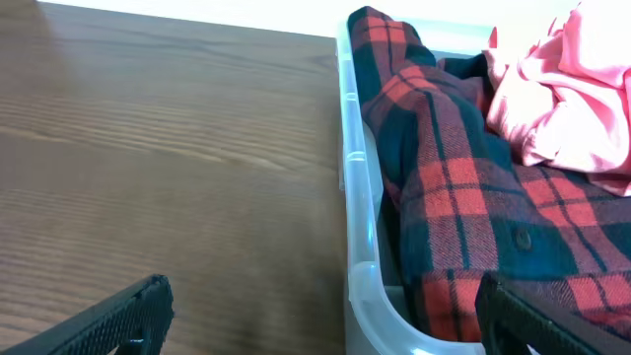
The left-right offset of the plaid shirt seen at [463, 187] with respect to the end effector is 69 millimetres right.
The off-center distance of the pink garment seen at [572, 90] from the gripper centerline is 141 millimetres right.
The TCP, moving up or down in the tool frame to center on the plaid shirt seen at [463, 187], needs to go 3 millimetres up.
